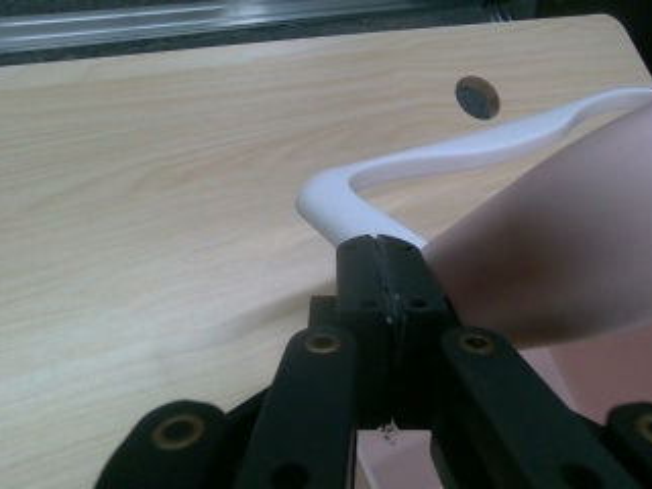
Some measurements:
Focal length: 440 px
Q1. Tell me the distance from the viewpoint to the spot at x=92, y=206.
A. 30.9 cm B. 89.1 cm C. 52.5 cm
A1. A

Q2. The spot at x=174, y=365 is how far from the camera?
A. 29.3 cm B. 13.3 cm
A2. A

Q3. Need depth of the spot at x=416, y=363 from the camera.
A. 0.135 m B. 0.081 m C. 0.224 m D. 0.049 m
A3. B

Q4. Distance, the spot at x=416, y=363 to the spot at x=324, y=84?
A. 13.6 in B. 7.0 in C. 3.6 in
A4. A

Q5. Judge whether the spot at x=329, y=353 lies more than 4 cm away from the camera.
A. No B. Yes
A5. B

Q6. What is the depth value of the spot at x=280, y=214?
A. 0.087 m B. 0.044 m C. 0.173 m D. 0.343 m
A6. D

